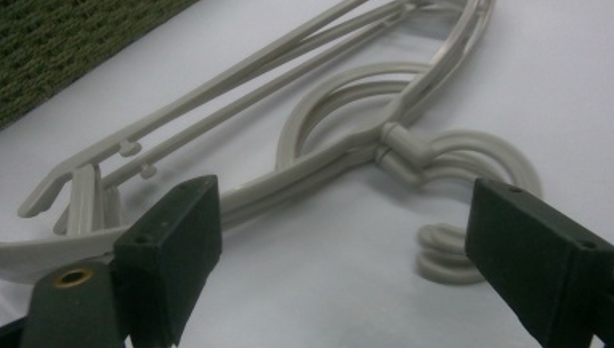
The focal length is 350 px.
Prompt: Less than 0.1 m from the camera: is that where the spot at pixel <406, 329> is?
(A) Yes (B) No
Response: (B)

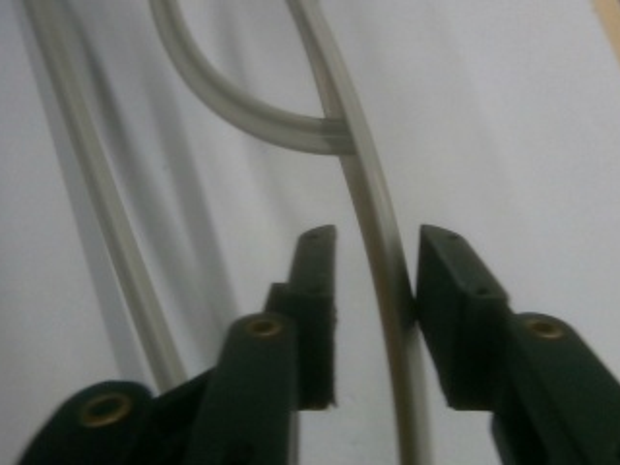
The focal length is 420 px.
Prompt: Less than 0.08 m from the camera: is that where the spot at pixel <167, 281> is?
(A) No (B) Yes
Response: (A)

